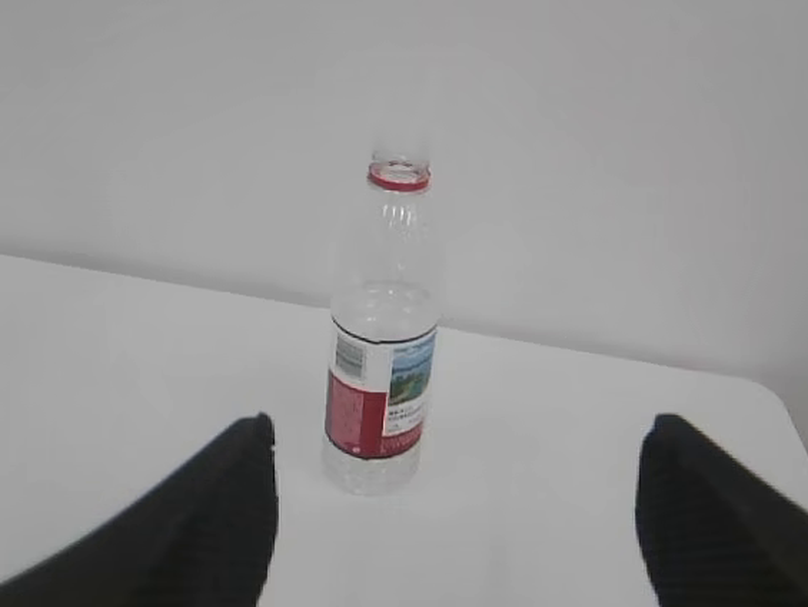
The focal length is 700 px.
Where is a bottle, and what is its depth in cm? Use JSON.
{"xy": [389, 264], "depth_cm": 37.7}
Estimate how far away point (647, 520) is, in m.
0.114
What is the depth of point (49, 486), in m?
0.419
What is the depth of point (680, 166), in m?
0.534
